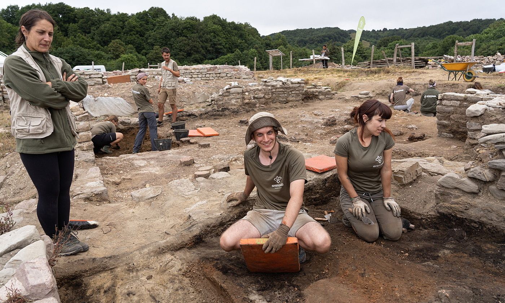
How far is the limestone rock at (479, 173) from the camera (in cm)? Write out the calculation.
Opposite edges: (468, 171), (495, 178)
Actual size ≈ 26.2 cm
Size in pixels = sqrt((495 - 468)^2 + (178 - 171)^2) = 28 px
Focal length ≈ 320 px
Distance from the camera = focal length * actual size / size in pixels = 320 * 26.2 / 28 = 299.4 cm
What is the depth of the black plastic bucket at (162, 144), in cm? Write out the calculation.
Opposite edges: (154, 142), (171, 142)
Actual size ≈ 39.5 cm
Size in pixels = 171 - 154 = 17 px
Distance from the camera = focal length * actual size / size in pixels = 320 * 39.5 / 17 = 743.5 cm
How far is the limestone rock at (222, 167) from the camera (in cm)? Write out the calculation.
Opposite edges: (213, 167), (229, 166)
Actual size ≈ 26.0 cm
Size in pixels = sqrt((229 - 213)^2 + (167 - 166)^2) = 16 px
Distance from the camera = focal length * actual size / size in pixels = 320 * 26.0 / 16 = 520.0 cm
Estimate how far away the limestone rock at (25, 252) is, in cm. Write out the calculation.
Opposite edges: (4, 265), (46, 249)
Actual size ≈ 26.7 cm
Size in pixels = sqrt((46 - 4)^2 + (265 - 249)^2) = 45 px
Distance from the camera = focal length * actual size / size in pixels = 320 * 26.7 / 45 = 189.9 cm
